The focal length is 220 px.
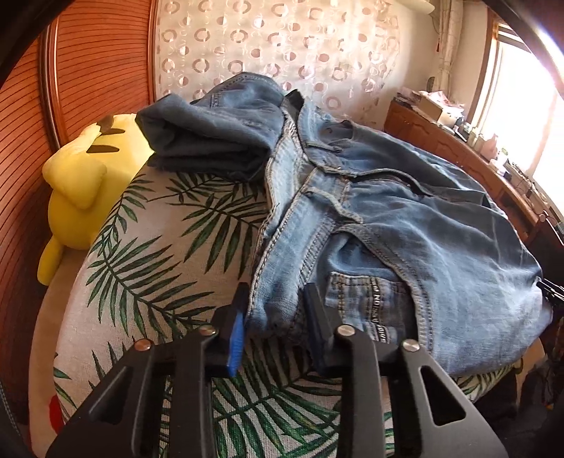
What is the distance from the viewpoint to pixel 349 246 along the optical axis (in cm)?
14.6

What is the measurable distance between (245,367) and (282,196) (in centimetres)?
10.4

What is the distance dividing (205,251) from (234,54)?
1.871 metres

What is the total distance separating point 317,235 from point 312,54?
192.6 cm

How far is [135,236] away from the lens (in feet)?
0.466

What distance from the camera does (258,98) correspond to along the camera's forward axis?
272 millimetres

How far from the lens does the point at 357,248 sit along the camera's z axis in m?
0.146

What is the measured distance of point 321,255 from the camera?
13.7 centimetres

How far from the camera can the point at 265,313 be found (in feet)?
0.314

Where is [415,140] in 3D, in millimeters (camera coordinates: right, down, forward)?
(1146, -805, 1405)

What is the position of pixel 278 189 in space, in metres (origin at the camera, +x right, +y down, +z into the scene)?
(0.001, -0.031, 0.141)

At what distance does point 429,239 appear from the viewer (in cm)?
15.8

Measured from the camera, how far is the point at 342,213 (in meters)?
0.160

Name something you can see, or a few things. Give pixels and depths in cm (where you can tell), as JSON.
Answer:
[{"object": "wooden slatted panel", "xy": [99, 63]}, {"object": "leaf-print cushion", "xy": [159, 264], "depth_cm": 12.9}]

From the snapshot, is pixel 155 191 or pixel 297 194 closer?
pixel 297 194

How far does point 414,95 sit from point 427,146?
54.6 centimetres

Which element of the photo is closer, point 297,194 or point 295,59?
point 297,194

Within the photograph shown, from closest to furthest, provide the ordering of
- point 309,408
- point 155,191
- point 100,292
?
point 309,408
point 100,292
point 155,191
